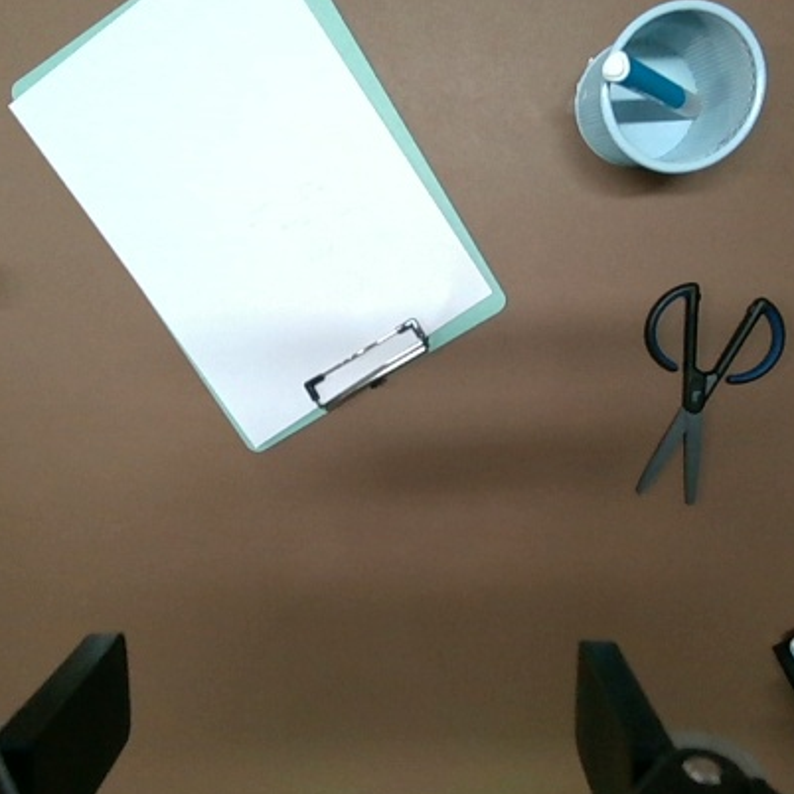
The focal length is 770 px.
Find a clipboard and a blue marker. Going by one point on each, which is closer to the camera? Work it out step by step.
Clipboard: pixel (222, 129), depth ≈ 52.4 cm
Blue marker: pixel (623, 70), depth ≈ 41.0 cm
Depths: 41.0 < 52.4
Closer to the camera: blue marker
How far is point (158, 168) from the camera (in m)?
0.533
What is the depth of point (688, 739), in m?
0.617
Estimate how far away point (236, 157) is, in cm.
52.8
